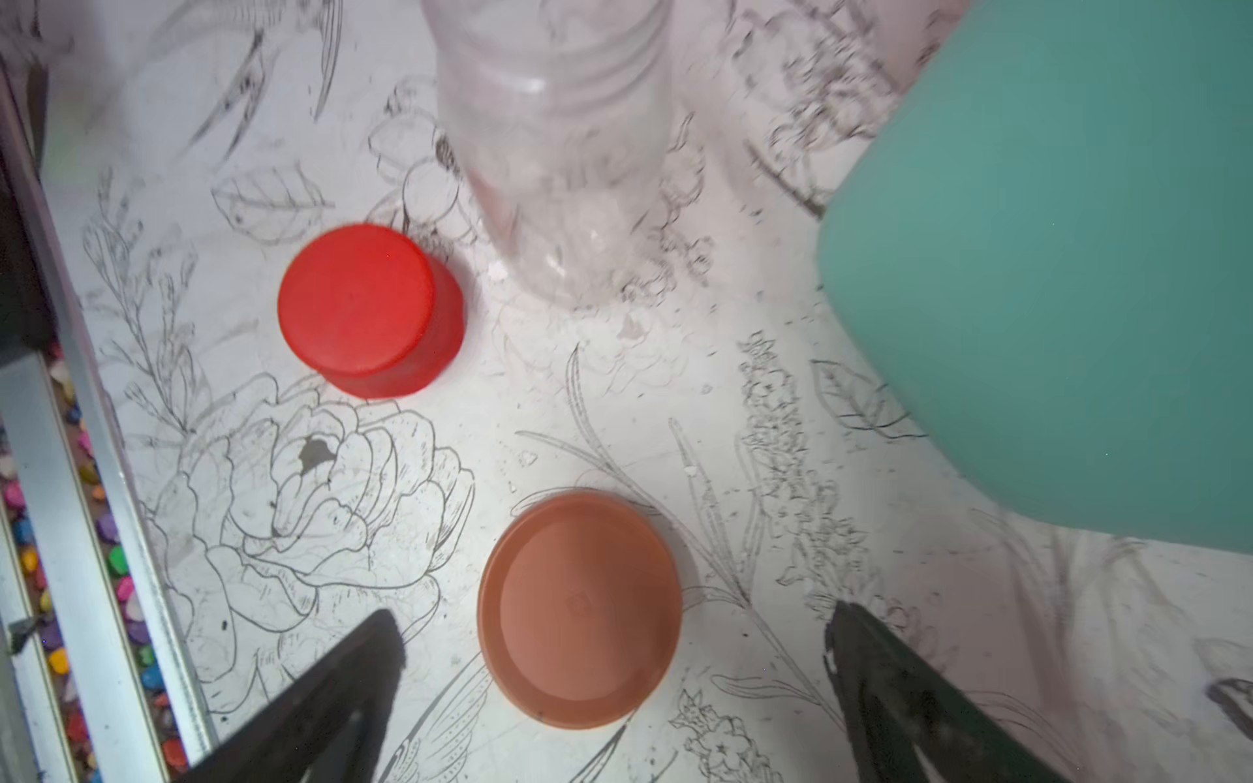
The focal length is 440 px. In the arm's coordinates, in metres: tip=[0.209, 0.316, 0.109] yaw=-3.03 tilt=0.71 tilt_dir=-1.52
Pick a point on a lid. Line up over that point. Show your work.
Lid: pixel (581, 594)
Spot straight below the gripper: (607, 573)
Error right in the picture ≈ -0.011 m
Error up in the picture ≈ -0.008 m
Picture right, in the arm's axes = (cos(yaw), sin(yaw)) = (cos(-3.03), sin(-3.03)) = (-0.994, -0.111)
Picture up, in the arm's axes = (-sin(yaw), cos(yaw)) = (0.111, -0.994)
Move = error right × picture right + error up × picture up = -0.011 × (-0.994, -0.111) + (-0.008) × (0.111, -0.994) = (0.010, 0.009) m
New position = tip + move = (0.209, 0.316) + (0.010, 0.009) = (0.219, 0.325) m
Length of the move = √(0.010² + 0.009²) = 0.013 m
Lined up before moving (within 0.02 m)? 0.013 < 0.02, so yes
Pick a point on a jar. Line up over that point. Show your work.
Jar: pixel (550, 72)
Spot straight below the gripper: (607, 573)
Error right in the picture ≈ -0.018 m
Error up in the picture ≈ 0.115 m
Picture right, in the arm's axes = (cos(yaw), sin(yaw)) = (cos(-3.03), sin(-3.03)) = (-0.994, -0.111)
Picture up, in the arm's axes = (-sin(yaw), cos(yaw)) = (0.111, -0.994)
Move = error right × picture right + error up × picture up = -0.018 × (-0.994, -0.111) + 0.115 × (0.111, -0.994) = (0.031, -0.112) m
New position = tip + move = (0.209, 0.316) + (0.031, -0.112) = (0.240, 0.204) m
Length of the move = √(0.031² + (-0.112)²) = 0.116 m
Lined up before moving (within 0.02 m)? 0.116 ≥ 0.02, so no
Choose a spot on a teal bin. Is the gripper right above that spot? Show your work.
Teal bin: pixel (1037, 240)
Spot straight below the gripper: (607, 573)
Error right in the picture ≈ 0.116 m
Error up in the picture ≈ 0.094 m
Picture right, in the arm's axes = (cos(yaw), sin(yaw)) = (cos(-3.03), sin(-3.03)) = (-0.994, -0.111)
Picture up, in the arm's axes = (-sin(yaw), cos(yaw)) = (0.111, -0.994)
Move = error right × picture right + error up × picture up = 0.116 × (-0.994, -0.111) + 0.094 × (0.111, -0.994) = (-0.105, -0.106) m
New position = tip + move = (0.209, 0.316) + (-0.105, -0.106) = (0.104, 0.210) m
Length of the move = √((-0.105)² + (-0.106)²) = 0.149 m
Lined up (within 0.02 m)? 0.149 ≥ 0.02, so no
